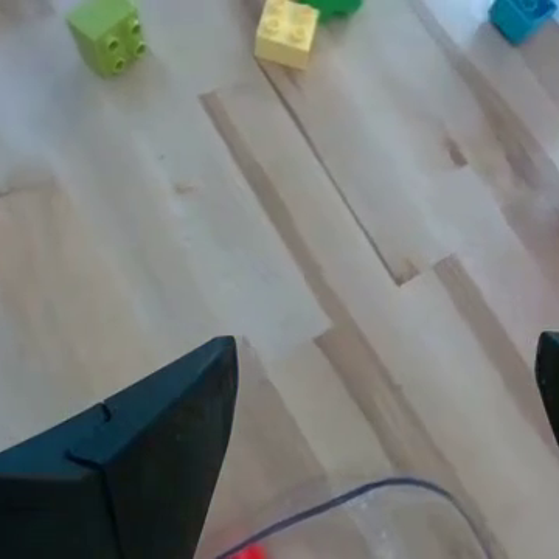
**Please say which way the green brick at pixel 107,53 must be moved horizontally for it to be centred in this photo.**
right

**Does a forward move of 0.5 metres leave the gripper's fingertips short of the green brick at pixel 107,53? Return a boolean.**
false

